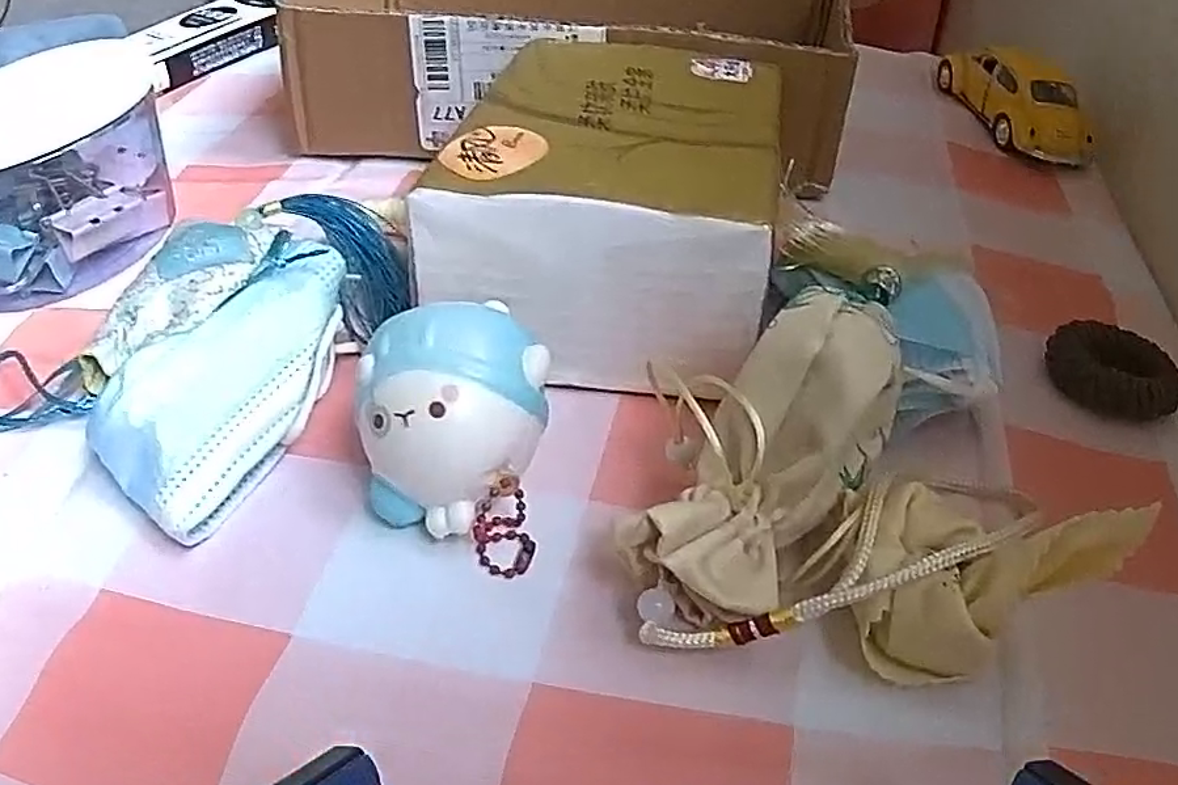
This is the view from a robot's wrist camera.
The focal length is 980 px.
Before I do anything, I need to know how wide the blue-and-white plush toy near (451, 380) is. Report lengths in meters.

I'd say 0.044m.

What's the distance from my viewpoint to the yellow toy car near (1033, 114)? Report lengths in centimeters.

Looks like 42.1cm.

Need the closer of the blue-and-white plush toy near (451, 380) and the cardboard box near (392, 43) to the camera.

The blue-and-white plush toy is nearer the lens.

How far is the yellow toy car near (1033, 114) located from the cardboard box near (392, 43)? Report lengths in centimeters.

I'd say 29.3cm.

